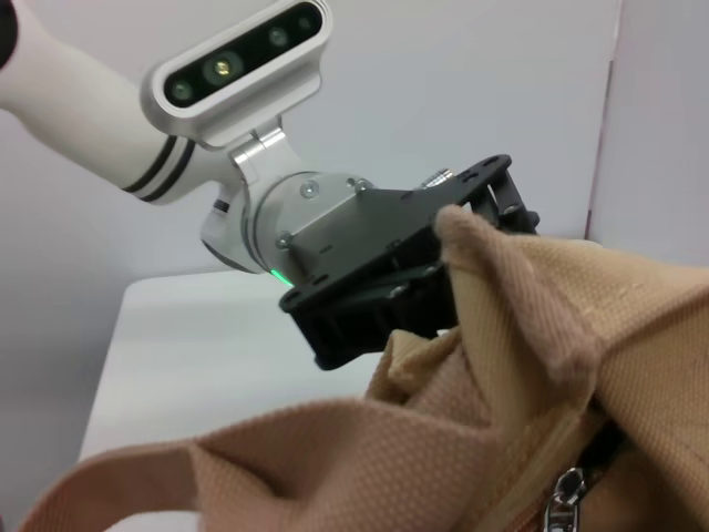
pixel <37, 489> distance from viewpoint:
88.9 cm.
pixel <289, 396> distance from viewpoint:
57.7 cm.
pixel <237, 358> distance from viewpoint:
62.4 cm.
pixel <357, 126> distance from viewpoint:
75.9 cm.
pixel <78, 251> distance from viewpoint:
73.5 cm.
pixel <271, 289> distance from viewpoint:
74.3 cm.
